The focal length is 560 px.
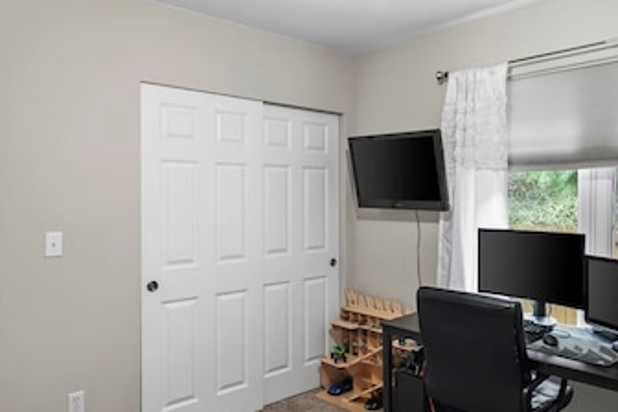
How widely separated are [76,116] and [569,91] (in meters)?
2.40

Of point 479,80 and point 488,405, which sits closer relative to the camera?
point 488,405

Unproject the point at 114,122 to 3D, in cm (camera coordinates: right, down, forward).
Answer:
(-95, -40, 302)

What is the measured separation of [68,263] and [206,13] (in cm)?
155

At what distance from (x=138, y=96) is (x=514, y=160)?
2.01 m

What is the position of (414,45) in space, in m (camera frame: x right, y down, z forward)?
(0.68, -1.00, 3.59)

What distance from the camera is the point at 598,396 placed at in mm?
2566

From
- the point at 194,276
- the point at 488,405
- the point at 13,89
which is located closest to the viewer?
the point at 488,405

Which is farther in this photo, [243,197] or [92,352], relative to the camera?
[243,197]

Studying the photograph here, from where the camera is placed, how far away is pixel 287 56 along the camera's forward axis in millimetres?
3737

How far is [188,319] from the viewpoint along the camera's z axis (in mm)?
3298

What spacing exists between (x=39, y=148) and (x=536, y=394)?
254 cm

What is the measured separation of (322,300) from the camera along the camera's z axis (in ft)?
13.0

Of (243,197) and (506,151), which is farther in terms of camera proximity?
(243,197)

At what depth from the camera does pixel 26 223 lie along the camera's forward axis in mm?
2724

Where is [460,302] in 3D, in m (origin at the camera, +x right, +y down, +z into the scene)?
(0.63, 0.40, 2.23)

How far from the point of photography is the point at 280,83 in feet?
12.1

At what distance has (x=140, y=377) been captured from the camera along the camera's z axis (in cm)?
308

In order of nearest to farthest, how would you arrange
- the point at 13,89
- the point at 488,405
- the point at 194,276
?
1. the point at 488,405
2. the point at 13,89
3. the point at 194,276

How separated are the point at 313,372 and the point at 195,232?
1359 mm

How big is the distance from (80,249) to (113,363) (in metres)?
0.62

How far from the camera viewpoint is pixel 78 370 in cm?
286

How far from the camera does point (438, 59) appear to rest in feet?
11.2
